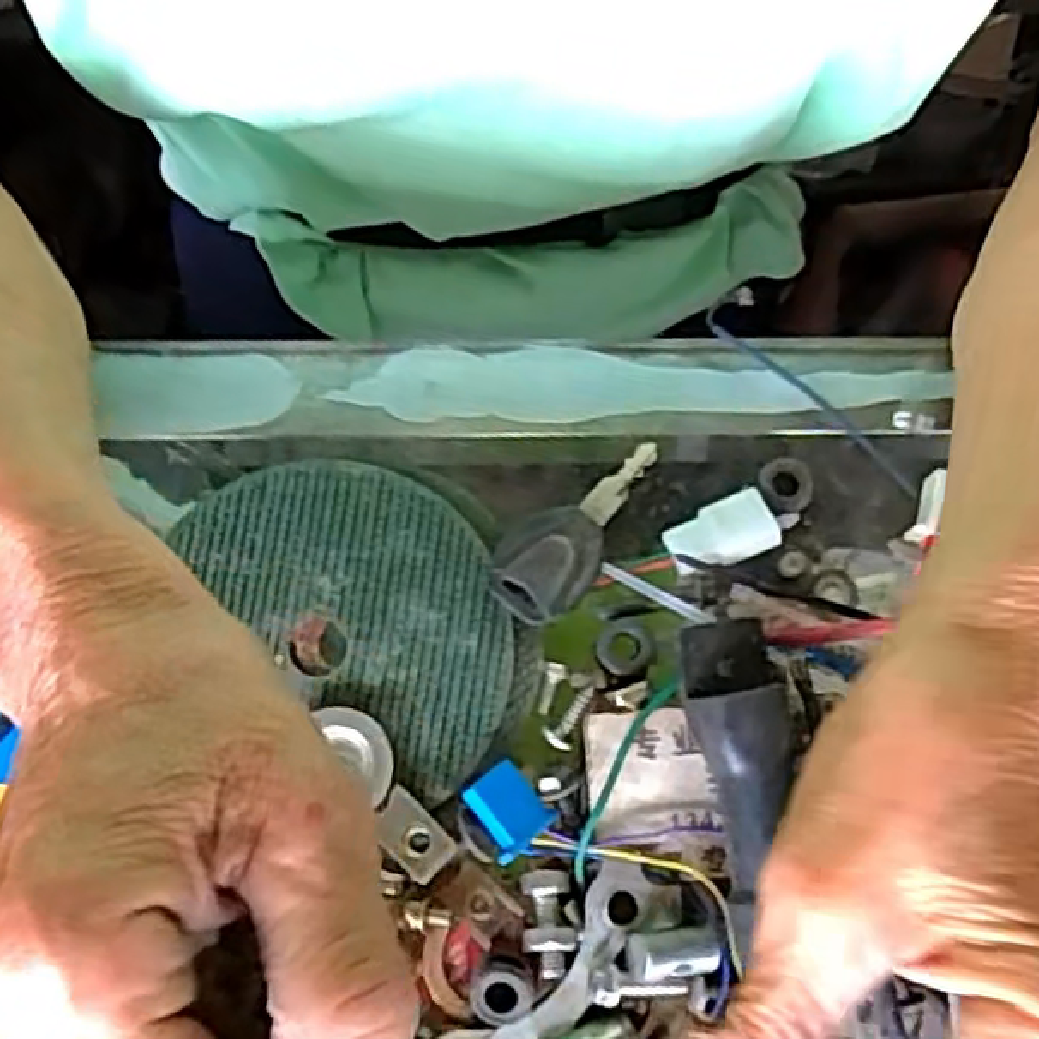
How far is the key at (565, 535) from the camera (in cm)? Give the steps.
Endpoints: (492, 589), (657, 454)
Real size ≈ 6.0 cm
Size in pixels = √((657 − 492)² + (589 − 454)²) = 213 px
Focal length ≈ 1070 px
Depth = focal length × real size / size in pixels = 1070 × 6.0 / 213 = 30.1 cm
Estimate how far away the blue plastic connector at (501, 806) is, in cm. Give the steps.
Endpoints: (475, 779), (529, 850)
Real size ≈ 2.3 cm
Size in pixels = √((529 − 475)² + (850 − 779)²) = 89 px
Depth = focal length × real size / size in pixels = 1070 × 2.3 / 89 = 27.7 cm
